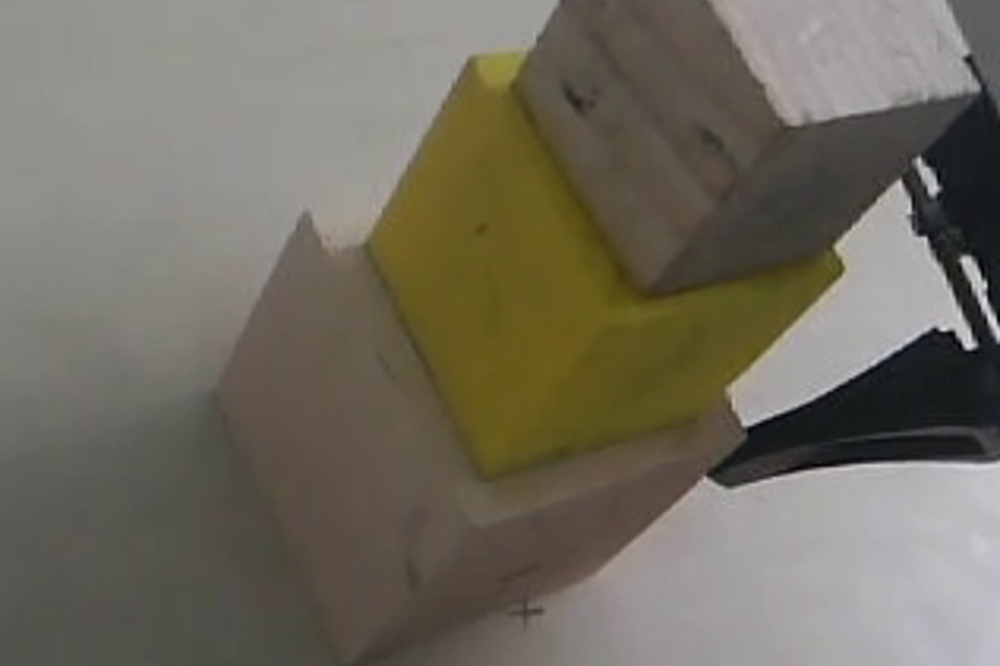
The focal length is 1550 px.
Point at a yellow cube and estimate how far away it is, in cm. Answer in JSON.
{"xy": [550, 358], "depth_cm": 28.8}
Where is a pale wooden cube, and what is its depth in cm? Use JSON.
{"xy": [739, 74], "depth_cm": 24.4}
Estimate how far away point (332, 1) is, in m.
0.47
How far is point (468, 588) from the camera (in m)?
0.35
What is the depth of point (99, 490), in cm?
36.5
